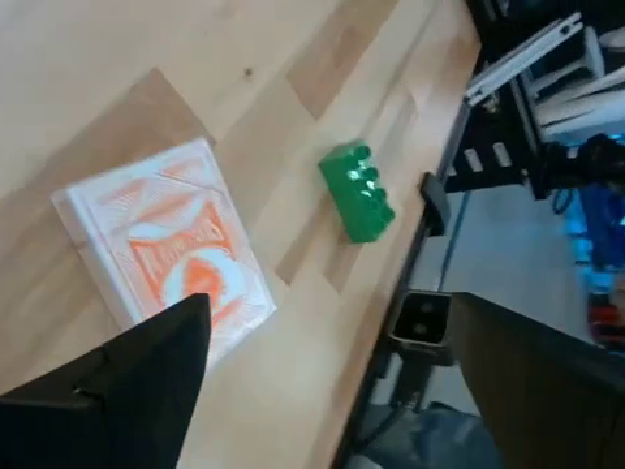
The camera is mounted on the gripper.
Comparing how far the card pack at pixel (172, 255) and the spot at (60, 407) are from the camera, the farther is the card pack at pixel (172, 255).
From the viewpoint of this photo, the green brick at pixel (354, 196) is 28.2 centimeters away.
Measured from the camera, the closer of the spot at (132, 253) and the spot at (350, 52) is the spot at (132, 253).
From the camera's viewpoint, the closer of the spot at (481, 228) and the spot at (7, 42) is the spot at (7, 42).
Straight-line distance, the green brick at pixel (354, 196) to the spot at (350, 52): 12.0 centimeters.
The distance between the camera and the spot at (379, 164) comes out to 34.0 centimeters.
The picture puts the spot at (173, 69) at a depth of 20.2 centimeters.
